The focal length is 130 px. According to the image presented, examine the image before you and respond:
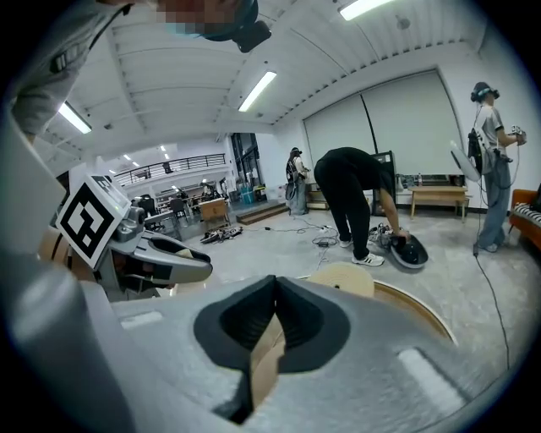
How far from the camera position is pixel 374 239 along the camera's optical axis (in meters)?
1.22

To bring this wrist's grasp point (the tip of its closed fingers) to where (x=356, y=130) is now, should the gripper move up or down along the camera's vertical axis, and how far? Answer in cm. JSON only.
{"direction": "up", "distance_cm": 197.6}

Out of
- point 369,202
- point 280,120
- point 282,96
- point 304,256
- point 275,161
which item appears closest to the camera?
point 304,256

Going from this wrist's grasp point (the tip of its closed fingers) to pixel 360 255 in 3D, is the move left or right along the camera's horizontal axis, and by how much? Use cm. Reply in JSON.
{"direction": "right", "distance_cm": 77.5}

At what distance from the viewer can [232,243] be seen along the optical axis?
2.16 m

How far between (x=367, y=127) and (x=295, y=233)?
2822 mm

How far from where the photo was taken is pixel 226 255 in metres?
1.77

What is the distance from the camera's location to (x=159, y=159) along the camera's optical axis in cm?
623.4

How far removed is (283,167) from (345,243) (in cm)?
364.5

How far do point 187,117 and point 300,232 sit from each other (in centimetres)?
372.4

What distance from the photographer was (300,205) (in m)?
3.21

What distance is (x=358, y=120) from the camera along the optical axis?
7.236 feet

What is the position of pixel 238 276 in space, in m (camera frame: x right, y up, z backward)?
(-0.368, -0.674, -1.253)

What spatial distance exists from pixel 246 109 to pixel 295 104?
157.4cm

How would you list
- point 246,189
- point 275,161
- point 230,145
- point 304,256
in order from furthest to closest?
point 230,145 > point 246,189 > point 275,161 > point 304,256

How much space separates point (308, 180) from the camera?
331.5 cm

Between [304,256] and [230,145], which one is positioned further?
[230,145]

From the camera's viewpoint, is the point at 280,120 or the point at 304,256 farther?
the point at 280,120

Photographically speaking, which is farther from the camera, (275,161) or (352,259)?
(275,161)

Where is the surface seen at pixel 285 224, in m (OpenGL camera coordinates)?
(0.247, -0.228, -2.645)

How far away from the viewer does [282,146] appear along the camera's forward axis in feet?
13.38

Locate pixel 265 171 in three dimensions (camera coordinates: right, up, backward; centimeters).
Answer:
(-36.2, 181.3, -530.1)

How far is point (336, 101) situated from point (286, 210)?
3.28 m

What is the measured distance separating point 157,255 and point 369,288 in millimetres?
380

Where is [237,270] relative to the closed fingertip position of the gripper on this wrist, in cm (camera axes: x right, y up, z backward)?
(-41.4, -60.3, -127.4)

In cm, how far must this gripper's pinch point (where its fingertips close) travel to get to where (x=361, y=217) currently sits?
102.6

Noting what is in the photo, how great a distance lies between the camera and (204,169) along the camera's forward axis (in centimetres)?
794.5
